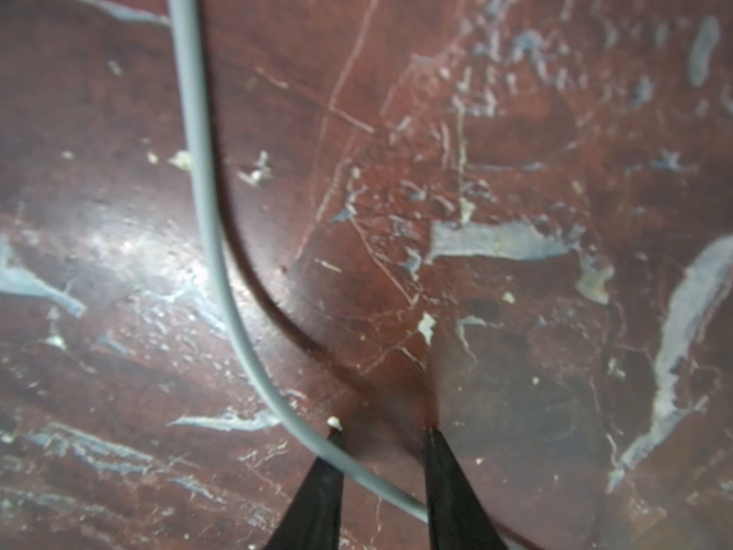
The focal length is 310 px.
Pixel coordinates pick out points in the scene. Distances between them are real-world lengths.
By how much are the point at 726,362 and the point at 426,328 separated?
88mm

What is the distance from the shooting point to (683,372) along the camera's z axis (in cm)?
8.5

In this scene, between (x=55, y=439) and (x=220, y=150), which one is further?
(x=55, y=439)

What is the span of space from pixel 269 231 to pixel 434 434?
0.07 metres

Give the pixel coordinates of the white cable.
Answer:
(209,223)

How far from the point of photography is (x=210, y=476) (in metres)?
0.10

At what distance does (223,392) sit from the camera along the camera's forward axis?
0.295 ft

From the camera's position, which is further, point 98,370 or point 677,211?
point 98,370

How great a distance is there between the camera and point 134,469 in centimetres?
10.3

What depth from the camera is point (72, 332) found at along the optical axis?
0.08 meters

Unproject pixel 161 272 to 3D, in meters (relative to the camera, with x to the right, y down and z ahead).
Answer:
(-0.048, -0.001, 0.076)

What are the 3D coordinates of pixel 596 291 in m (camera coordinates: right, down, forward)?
(0.058, 0.004, 0.075)

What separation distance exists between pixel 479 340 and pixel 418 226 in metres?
0.03

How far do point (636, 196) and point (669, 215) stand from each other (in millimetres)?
10

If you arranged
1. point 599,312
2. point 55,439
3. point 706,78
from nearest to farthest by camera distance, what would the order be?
point 706,78, point 599,312, point 55,439

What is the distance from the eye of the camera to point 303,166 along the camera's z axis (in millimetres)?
66

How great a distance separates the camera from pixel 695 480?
10.3 cm

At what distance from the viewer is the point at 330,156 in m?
0.07
